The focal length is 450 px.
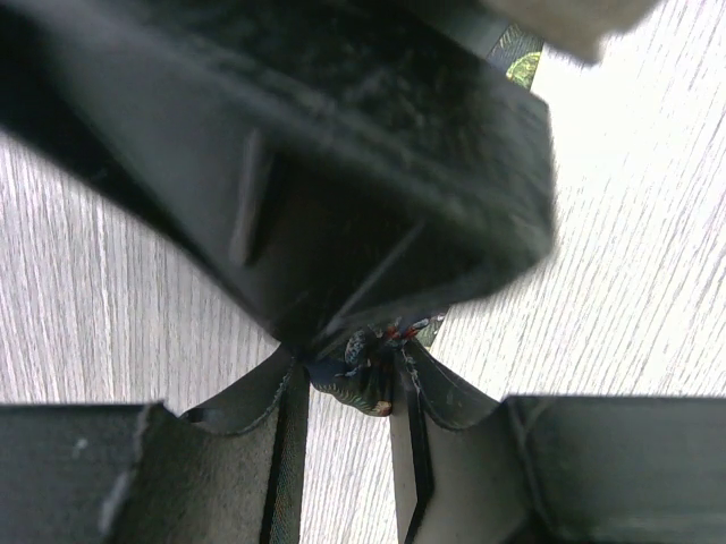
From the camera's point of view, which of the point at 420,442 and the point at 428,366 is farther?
the point at 428,366

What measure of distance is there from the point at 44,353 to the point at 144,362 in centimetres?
3.8

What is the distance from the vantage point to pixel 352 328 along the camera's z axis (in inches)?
3.40

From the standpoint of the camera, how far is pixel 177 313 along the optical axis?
15.6cm

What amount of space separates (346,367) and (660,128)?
117 millimetres

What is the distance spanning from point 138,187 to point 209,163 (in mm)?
14

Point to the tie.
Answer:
(365,380)

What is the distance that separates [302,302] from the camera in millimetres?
84

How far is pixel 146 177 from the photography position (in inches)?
2.51

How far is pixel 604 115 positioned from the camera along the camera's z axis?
0.132 metres

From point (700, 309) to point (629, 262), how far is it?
0.034 m

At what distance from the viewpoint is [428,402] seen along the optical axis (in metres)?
0.081

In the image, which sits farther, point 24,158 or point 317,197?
point 24,158

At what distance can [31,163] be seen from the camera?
0.139 m

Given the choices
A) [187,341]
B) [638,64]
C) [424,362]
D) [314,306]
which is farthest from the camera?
[187,341]

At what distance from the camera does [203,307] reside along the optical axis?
156 mm

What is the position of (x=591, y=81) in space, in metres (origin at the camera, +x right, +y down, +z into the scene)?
(0.066, -0.056, 0.128)

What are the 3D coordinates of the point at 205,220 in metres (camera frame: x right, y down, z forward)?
(-0.025, -0.009, 0.070)
